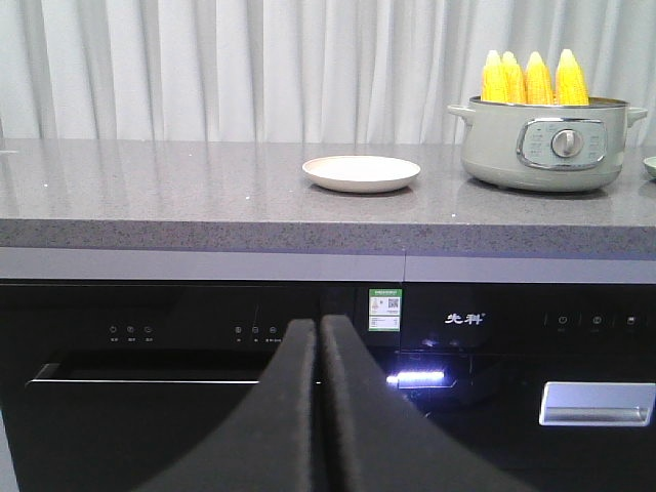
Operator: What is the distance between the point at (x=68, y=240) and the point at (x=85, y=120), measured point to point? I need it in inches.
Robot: The distance separating the point at (x=68, y=240) and the point at (x=85, y=120) is roughly 27.6 inches.
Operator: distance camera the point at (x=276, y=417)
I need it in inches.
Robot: From where the picture was taken, the point at (x=276, y=417) is about 3.0 inches away.
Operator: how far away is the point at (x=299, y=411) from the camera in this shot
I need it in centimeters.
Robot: In this image, the depth of the point at (x=299, y=411) is roughly 7.8 centimeters.
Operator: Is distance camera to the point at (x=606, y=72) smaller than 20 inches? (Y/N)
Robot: N
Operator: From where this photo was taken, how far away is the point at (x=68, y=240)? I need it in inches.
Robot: Relative to the camera, the point at (x=68, y=240) sits at a depth of 26.4 inches.
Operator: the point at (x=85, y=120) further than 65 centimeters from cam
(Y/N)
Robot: Y
